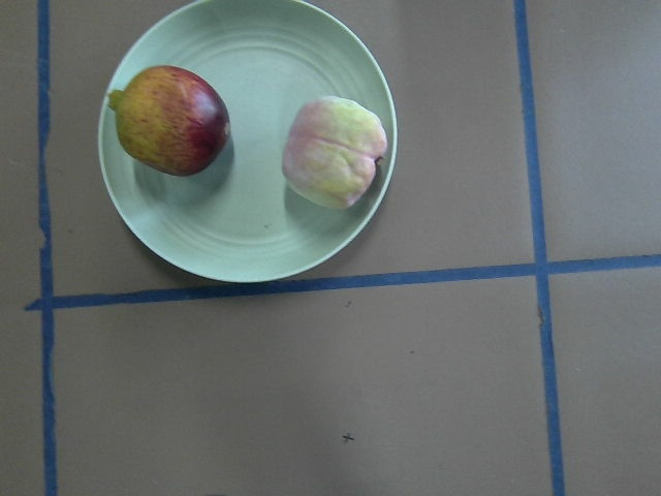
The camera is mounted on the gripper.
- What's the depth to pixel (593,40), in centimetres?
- ~40.5 cm
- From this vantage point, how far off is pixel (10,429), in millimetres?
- ~382 mm
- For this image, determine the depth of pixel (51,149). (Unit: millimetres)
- ~393 mm
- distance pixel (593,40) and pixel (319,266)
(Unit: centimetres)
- ~30.2 cm
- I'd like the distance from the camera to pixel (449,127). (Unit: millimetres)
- ~398 mm
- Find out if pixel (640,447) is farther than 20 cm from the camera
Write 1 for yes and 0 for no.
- 1
